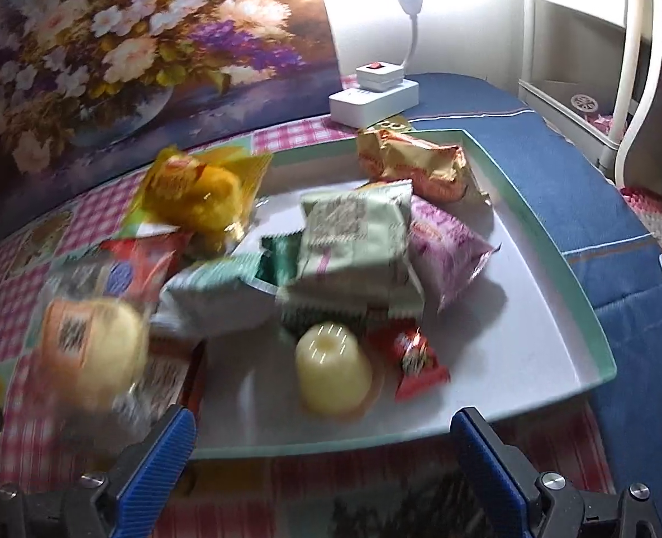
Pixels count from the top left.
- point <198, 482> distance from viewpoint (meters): 0.140
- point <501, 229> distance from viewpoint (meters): 0.225
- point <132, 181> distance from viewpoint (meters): 0.365
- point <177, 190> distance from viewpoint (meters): 0.202
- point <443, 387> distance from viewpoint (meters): 0.158
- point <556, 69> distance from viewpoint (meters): 0.444
